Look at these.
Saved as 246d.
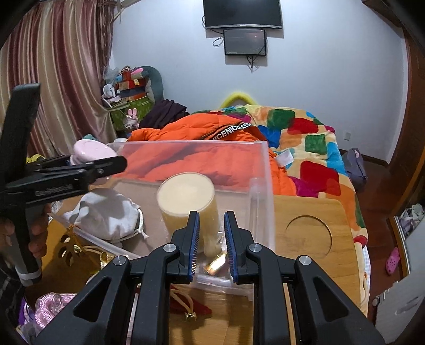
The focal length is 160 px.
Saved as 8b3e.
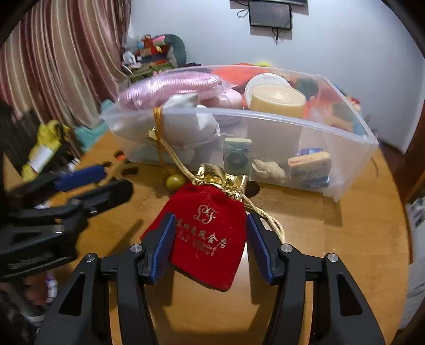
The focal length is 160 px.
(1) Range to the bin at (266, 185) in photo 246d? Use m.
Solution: That's 0.136 m.
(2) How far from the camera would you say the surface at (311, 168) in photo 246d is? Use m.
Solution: Estimated at 0.486 m.
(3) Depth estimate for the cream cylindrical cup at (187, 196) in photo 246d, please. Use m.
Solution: The cream cylindrical cup at (187, 196) in photo 246d sits about 0.141 m away.
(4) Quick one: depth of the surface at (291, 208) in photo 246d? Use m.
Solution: 0.207 m or so.
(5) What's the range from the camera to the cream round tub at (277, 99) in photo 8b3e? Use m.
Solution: Roughly 0.117 m.
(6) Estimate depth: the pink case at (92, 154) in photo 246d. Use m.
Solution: Looks like 0.142 m.
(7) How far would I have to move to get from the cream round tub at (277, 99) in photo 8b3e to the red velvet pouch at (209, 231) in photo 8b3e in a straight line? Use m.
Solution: Straight line: 0.116 m.
